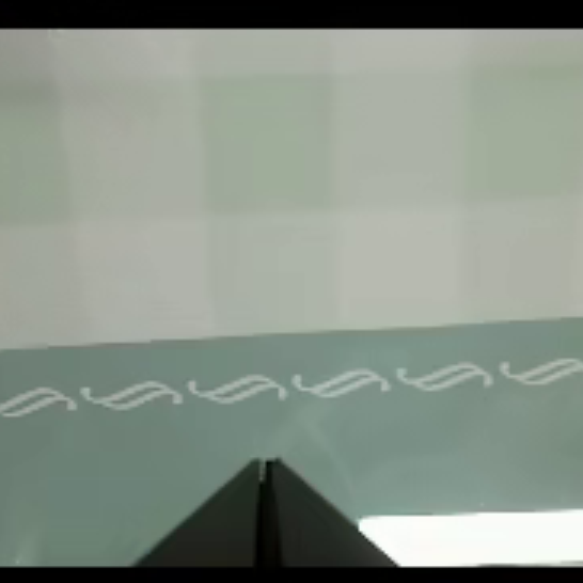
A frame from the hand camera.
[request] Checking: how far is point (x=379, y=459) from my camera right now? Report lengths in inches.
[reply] 10.7 in.
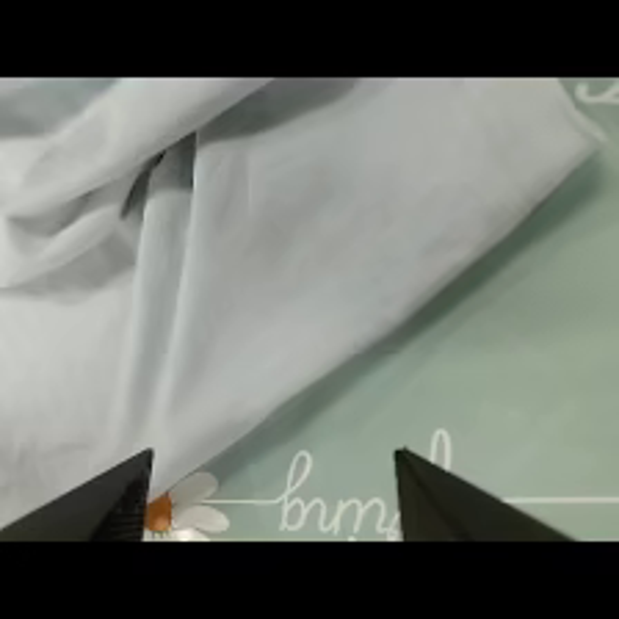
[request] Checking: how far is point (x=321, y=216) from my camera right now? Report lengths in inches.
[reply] 9.4 in.
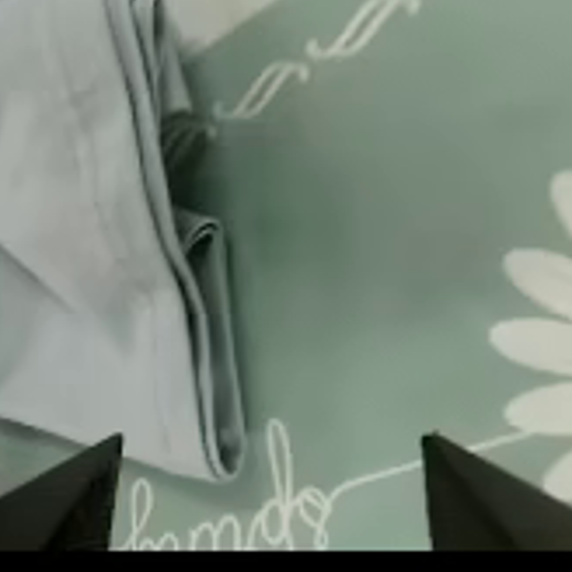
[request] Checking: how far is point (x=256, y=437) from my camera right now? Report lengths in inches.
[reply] 10.5 in.
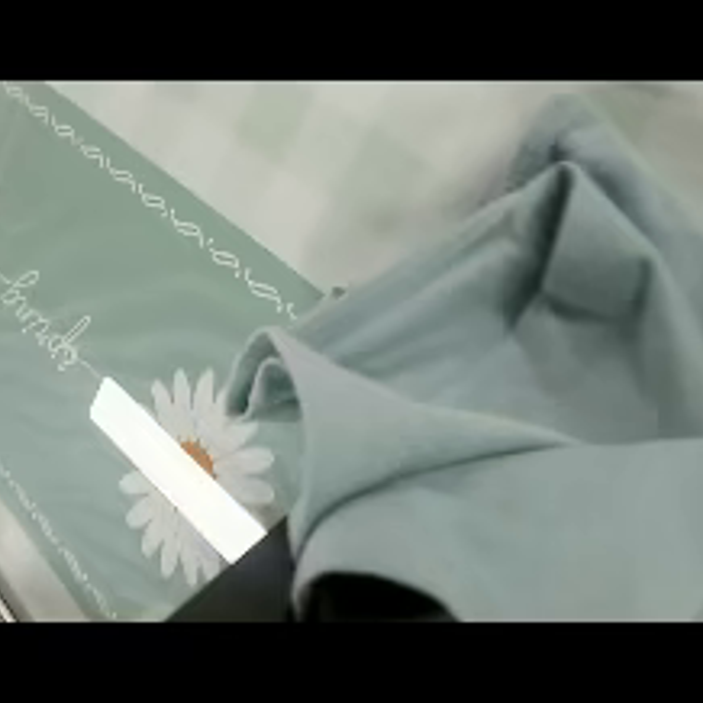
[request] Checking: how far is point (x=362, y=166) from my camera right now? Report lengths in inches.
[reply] 14.2 in.
